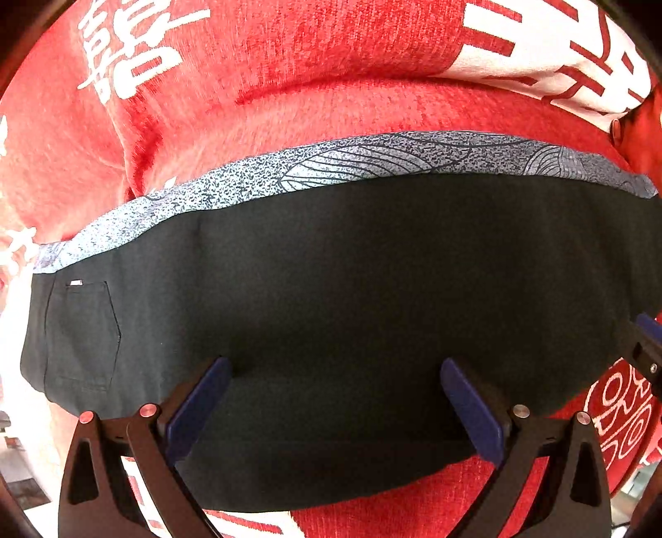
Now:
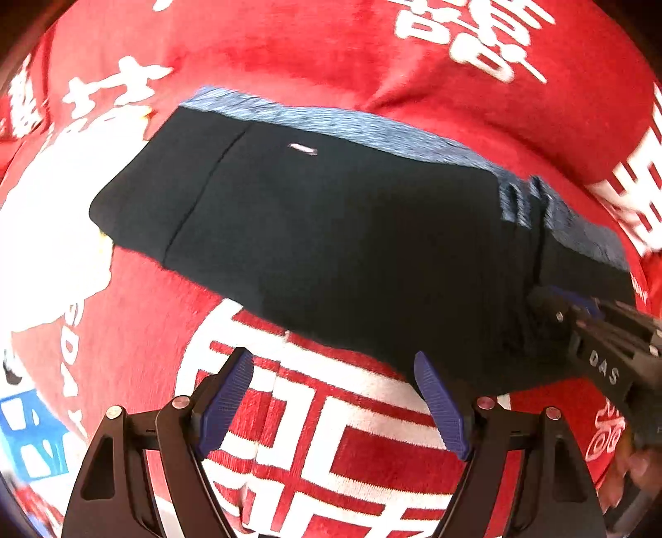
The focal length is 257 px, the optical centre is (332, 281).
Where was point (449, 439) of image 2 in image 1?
on the gripper
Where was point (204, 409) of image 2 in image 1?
on the gripper
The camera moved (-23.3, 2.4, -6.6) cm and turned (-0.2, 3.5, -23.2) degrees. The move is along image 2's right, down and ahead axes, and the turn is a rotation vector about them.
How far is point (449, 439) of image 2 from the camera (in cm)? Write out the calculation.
Match in image 1: it moves with the camera, so can't triangulate
Estimated depth ≈ 7.5 cm
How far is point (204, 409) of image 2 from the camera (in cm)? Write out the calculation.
Match in image 1: it moves with the camera, so can't triangulate
Estimated depth ≈ 6.6 cm
